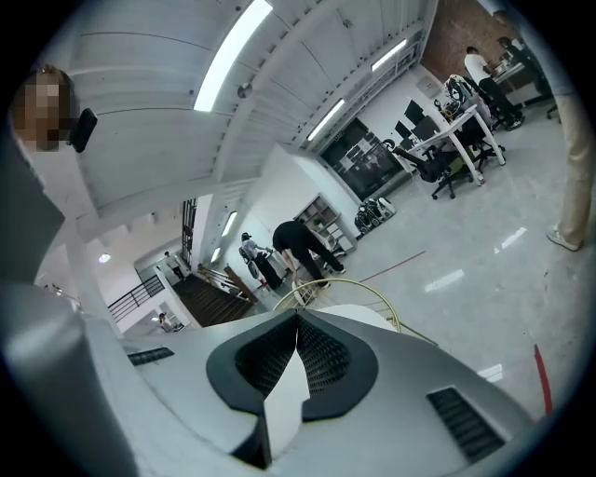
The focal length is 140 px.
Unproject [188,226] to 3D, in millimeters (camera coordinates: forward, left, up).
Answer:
(3724, 3457, 305)

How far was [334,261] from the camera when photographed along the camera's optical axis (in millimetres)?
2011

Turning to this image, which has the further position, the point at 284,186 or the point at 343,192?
the point at 343,192

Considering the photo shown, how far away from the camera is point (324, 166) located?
4.290 m

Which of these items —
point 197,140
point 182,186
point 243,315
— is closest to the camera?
point 197,140

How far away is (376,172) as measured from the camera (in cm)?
406.8

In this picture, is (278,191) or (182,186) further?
(278,191)

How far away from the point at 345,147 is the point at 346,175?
0.957 meters

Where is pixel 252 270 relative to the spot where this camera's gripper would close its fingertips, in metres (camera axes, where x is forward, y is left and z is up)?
(2.676, 0.959, -0.647)

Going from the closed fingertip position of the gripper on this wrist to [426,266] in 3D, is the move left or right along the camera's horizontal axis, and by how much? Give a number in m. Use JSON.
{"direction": "right", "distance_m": 1.039}

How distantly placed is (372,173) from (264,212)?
369.0 centimetres

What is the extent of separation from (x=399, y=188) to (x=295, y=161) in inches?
121.62

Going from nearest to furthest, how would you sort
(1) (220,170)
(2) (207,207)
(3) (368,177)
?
(1) (220,170)
(2) (207,207)
(3) (368,177)

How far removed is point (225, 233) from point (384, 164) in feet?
17.743

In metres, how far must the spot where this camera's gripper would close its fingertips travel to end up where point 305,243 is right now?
1.788

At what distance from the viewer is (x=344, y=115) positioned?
3343 mm

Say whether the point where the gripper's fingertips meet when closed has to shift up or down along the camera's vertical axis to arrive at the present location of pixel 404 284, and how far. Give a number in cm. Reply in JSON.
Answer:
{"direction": "down", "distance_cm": 33.8}

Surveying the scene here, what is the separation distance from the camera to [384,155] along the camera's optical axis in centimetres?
374.6

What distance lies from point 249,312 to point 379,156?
19.054 ft

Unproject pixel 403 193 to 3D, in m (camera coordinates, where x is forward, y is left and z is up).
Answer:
(2.874, -2.502, 1.045)

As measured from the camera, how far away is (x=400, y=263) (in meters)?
1.214

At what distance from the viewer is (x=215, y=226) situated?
373.0 cm

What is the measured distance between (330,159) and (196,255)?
5.541m

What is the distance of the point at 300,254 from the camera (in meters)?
1.868

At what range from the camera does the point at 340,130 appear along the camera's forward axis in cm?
367.4

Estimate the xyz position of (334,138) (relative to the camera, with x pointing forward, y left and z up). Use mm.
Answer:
(3980, -1138, 3199)
